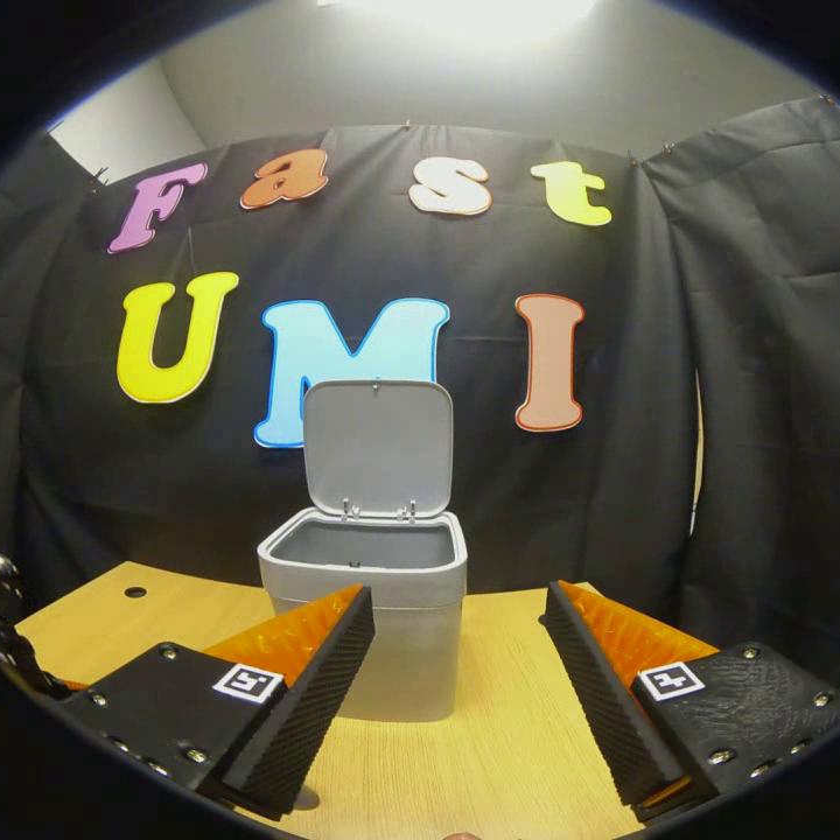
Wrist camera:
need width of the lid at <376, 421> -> The lid at <376, 421> is approximately 19.4 centimetres in width.
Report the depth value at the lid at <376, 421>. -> Looking through the camera, the lid at <376, 421> is about 45.0 centimetres away.
